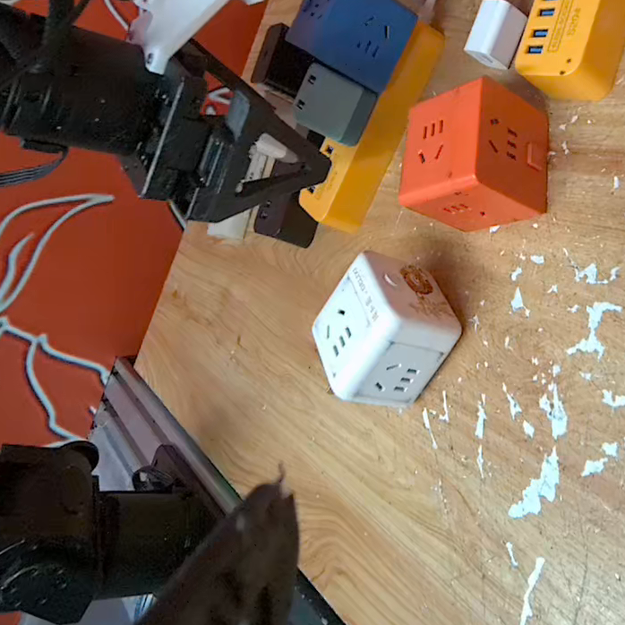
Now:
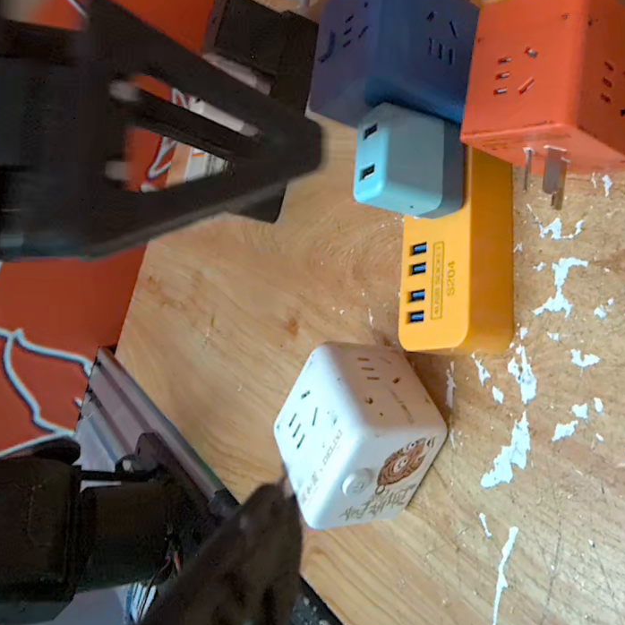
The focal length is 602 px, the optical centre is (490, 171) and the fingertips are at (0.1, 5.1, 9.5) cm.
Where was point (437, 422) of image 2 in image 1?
[466, 450]
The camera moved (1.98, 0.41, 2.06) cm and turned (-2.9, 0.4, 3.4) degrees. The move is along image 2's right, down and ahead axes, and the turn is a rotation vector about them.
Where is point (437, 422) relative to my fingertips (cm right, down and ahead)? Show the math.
Same point in image 1: (466, 450)
Lens distortion: small
With the camera's turn undone = (466, 450) rotated by (2.9, -0.4, -3.4) degrees = (478, 415)
Shift in x = 478 - 437 = 41 px
Pixels from centre = 478 - 490 = -12 px
Depth = (focal length * move right - pixels from centre * move ahead) / shift = (602 * 1.98 - (-12) * 2.06) / 41 = (1191.96 - (-24.72)) / 41 = 1216.68 / 41 = 29.7 cm
Right of the camera ≈ -2.6 cm
Down from the camera ≈ 11.6 cm
From the fingertips = (right, down, depth) - fingertips = (-2.6, 11.6, 29.7) - (0.1, 5.1, 9.5) = (-2.7, 6.5, 20.2) cm
Would the fingertips close on that exact spot? no
